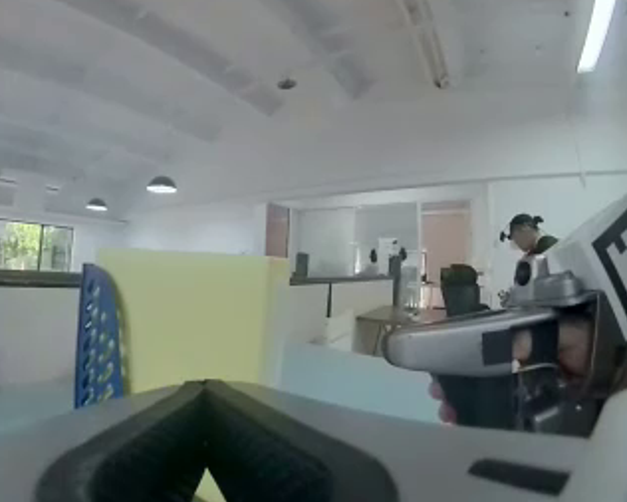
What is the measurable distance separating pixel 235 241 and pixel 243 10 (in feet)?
11.64

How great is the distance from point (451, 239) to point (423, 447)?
546.4 centimetres

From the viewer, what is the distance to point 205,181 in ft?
16.64

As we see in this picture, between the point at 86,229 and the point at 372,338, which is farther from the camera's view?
the point at 86,229

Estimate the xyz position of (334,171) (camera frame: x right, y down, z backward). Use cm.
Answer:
(32.6, -111.9, -434.6)

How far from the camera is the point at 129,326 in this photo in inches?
10.22

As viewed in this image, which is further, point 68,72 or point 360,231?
point 360,231

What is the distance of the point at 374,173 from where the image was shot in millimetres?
4157

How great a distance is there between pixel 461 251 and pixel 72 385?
5375mm

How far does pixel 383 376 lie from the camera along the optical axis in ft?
3.24

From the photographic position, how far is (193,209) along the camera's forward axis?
5.25 m

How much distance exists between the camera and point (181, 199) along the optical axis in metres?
5.21

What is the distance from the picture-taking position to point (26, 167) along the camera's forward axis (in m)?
3.68

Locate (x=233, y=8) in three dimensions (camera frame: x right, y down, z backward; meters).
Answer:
(-0.637, -2.516, -2.498)

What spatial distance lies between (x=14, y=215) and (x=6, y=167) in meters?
0.97

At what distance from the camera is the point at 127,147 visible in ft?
14.58
